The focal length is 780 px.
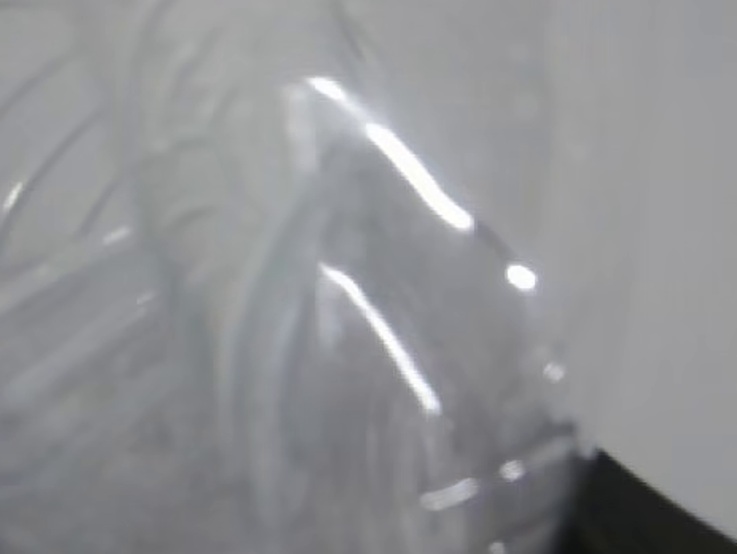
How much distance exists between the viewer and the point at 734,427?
0.966 feet

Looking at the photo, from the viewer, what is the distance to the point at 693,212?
1.019 feet

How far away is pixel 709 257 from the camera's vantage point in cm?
30.6

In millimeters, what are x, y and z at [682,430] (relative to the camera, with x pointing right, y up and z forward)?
(114, -55, 298)

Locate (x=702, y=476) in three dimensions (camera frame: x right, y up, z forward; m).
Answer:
(0.119, -0.071, 0.294)

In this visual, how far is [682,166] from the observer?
314 millimetres

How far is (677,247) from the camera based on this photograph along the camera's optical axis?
1.016 ft

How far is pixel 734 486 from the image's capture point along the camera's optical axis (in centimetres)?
29.1

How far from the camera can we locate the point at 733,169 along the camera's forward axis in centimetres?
30.9

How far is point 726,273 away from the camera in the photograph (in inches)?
11.96

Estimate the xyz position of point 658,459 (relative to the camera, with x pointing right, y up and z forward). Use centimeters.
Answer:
(10.5, -6.6, 29.8)

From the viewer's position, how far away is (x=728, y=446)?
294 millimetres
